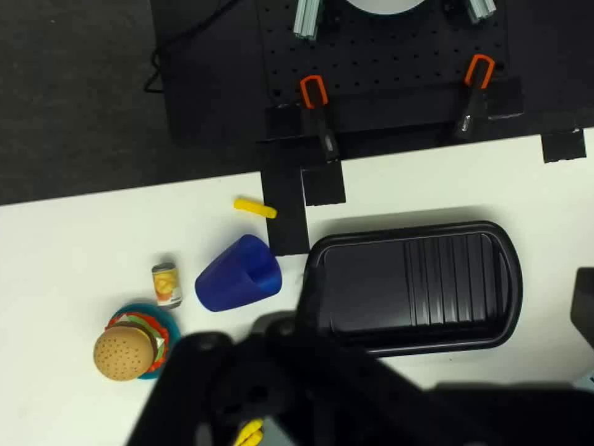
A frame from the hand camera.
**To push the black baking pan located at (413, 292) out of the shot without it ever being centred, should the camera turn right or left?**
Left.

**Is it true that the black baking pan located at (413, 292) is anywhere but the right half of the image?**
No.

